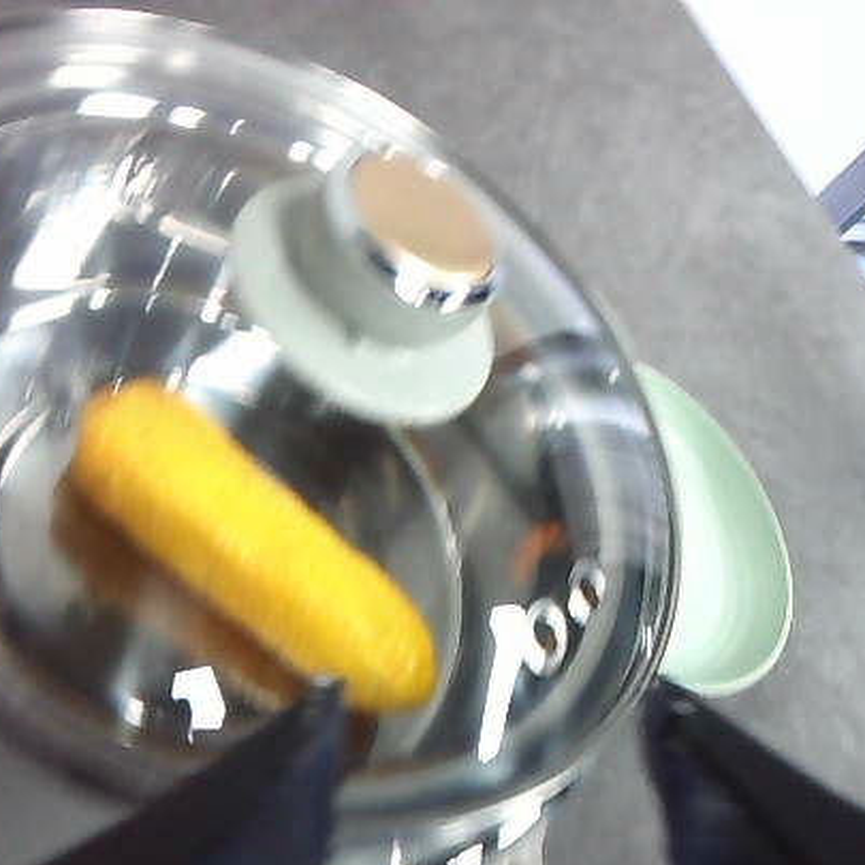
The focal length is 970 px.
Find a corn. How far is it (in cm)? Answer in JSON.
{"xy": [161, 468], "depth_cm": 28.7}
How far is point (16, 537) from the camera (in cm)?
28.6
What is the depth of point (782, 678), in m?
0.536
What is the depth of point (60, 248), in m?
0.292
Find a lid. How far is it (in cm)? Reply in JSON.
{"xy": [26, 197], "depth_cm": 27.4}
